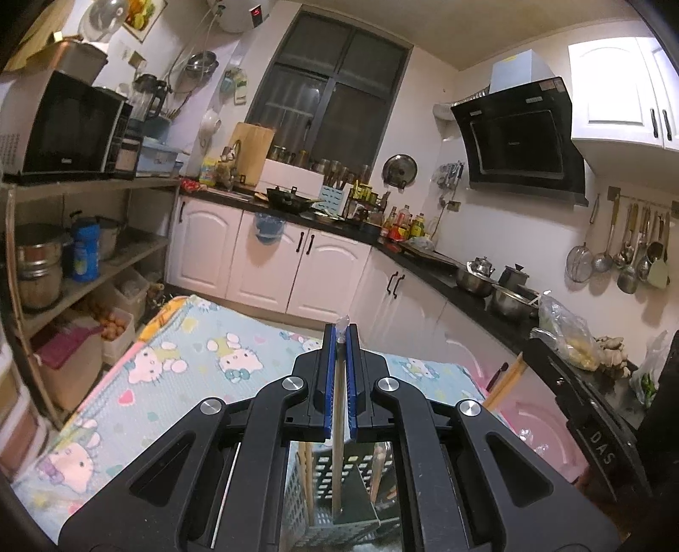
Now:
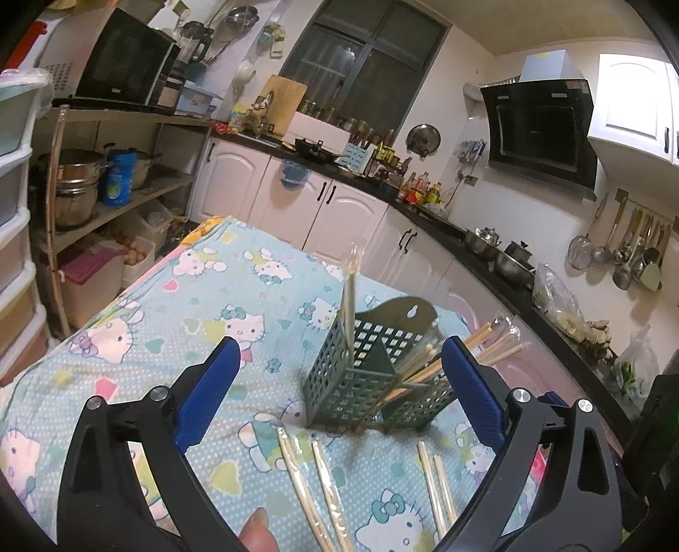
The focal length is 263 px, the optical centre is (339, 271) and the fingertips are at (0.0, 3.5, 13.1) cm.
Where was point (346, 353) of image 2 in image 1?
[305, 505]
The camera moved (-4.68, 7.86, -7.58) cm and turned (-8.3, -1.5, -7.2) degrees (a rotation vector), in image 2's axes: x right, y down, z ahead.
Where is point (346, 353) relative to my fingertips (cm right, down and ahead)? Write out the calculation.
Same point in image 1: (305, 505)
Lens distortion: too large to triangulate
Depth by eye ≈ 22.9 cm
Right of the camera ≈ 0.7 cm
Down from the camera ≈ 7.4 cm
Offset = (right, down, depth) - fingertips = (0.7, 7.4, 22.9) - (0.0, 3.5, 13.1) = (0.7, 3.9, 9.8) cm
If I closed now, would that point be between the fingertips? no
